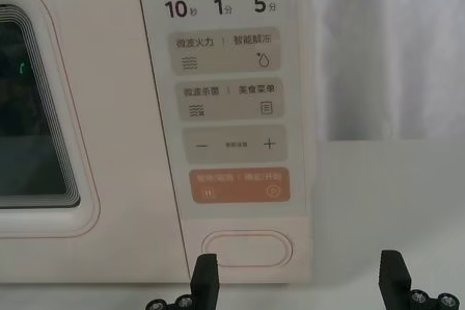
Question: Sanity check: how long is the button near (240,248) really? No need to be exact.
Answer: 0.06 m

